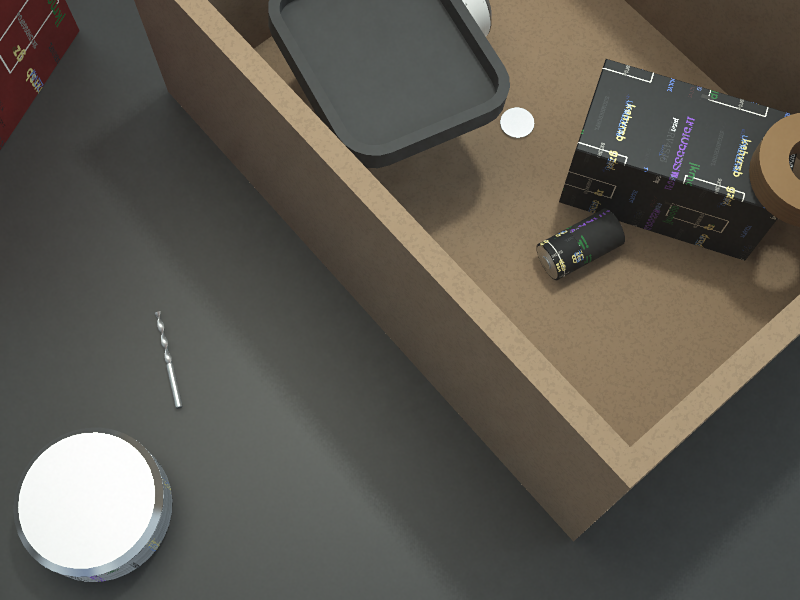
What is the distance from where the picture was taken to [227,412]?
2.238 ft

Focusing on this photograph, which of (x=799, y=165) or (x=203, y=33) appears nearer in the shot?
(x=203, y=33)

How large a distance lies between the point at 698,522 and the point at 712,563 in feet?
0.081

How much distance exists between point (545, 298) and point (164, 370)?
0.798 ft

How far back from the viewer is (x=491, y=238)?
0.719 metres

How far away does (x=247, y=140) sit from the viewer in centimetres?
66.1

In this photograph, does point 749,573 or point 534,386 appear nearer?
point 534,386

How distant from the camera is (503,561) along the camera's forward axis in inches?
25.65

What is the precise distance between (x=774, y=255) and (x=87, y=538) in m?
0.456

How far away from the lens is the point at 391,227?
1.770 feet

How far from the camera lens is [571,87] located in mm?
758

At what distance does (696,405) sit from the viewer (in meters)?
0.509

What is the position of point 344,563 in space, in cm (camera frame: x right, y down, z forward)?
(-3.2, 15.4, 65.1)

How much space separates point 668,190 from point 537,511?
207 millimetres

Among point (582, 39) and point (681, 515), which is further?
point (582, 39)

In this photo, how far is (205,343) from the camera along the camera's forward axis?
69.7cm

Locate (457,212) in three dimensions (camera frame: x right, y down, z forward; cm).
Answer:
(3.8, -5.7, 72.5)

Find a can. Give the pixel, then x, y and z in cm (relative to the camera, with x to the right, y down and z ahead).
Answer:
(92, 505), at (-17.4, 11.6, 62.7)
